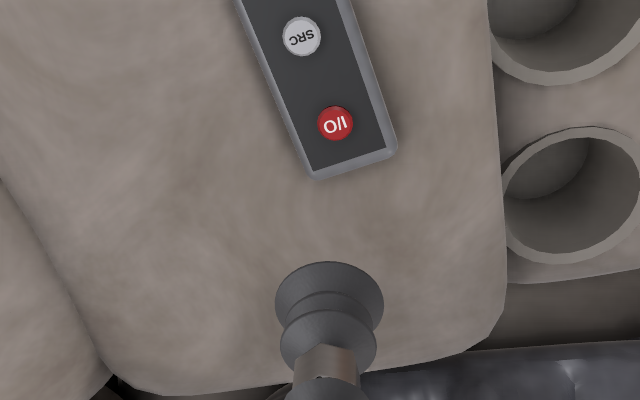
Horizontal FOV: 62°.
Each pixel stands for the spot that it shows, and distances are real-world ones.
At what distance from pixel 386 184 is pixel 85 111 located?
152 mm

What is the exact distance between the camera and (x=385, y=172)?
0.27 metres

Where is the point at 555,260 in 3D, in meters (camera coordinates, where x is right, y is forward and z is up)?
(0.151, 0.343, -0.039)

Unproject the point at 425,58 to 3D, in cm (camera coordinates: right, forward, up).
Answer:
(4.8, 24.3, 6.4)

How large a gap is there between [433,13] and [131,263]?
0.677 ft

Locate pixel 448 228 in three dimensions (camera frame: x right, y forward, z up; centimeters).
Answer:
(6.8, 28.6, -1.5)

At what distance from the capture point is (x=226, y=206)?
28.2 cm

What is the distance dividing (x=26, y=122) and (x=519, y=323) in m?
0.37

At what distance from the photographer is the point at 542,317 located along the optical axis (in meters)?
0.42

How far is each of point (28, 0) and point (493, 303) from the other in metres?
0.28

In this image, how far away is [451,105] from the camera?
25.4cm

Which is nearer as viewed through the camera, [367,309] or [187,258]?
[367,309]

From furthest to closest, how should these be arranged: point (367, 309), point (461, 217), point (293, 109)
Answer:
1. point (461, 217)
2. point (293, 109)
3. point (367, 309)

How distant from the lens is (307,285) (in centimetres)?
11.6

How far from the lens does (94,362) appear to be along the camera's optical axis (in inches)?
13.68

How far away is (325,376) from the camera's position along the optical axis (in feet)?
0.32

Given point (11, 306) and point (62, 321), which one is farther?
point (62, 321)

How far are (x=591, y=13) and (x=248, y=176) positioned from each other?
222mm

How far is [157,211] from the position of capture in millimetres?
285

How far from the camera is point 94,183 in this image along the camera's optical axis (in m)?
0.28

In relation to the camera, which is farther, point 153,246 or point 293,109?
point 153,246

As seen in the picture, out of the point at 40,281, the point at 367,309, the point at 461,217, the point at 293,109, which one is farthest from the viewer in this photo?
the point at 40,281

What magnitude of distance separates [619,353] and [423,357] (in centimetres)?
14.3
